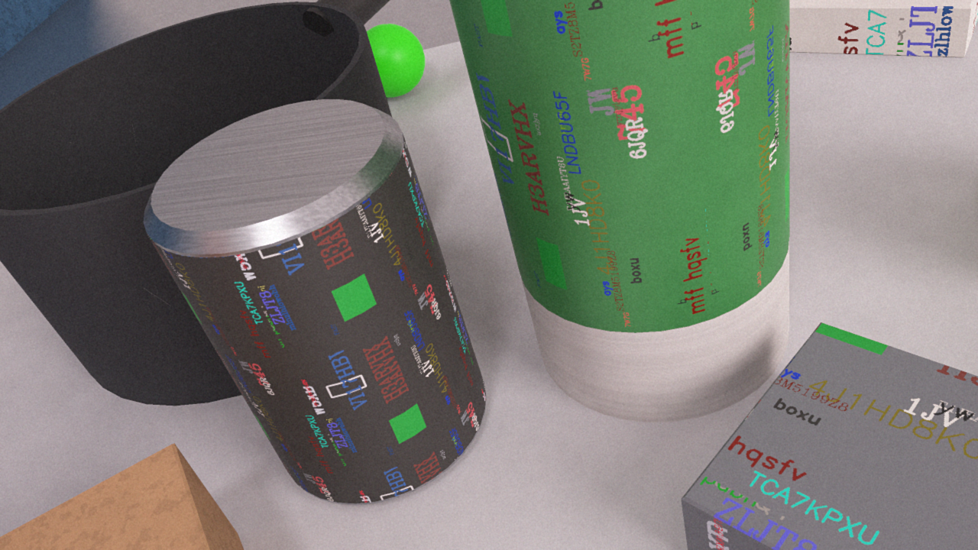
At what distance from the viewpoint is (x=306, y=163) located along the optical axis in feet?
0.71

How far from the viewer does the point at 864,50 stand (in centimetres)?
41.5

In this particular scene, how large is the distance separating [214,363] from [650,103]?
19.6 centimetres

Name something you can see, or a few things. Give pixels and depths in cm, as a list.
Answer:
- ball [396, 58]: 47.5 cm

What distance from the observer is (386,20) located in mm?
3099

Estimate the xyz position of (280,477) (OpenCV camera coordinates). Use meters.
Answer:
(-0.072, 0.069, 0.282)

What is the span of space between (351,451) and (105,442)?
13.0 centimetres

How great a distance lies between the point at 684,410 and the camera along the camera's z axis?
0.26 m

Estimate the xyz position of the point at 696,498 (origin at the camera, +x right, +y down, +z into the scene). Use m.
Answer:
(0.052, 0.056, 0.206)

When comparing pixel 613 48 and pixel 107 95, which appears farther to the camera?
pixel 107 95

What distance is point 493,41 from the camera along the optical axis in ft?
0.66

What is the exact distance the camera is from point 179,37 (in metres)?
0.40

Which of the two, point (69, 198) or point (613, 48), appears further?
point (69, 198)

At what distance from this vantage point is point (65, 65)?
11.694 feet

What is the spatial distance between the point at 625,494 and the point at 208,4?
401.2cm

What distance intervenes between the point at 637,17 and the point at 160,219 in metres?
0.13

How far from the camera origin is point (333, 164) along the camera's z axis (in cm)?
21.3

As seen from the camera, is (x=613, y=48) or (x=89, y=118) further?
(x=89, y=118)
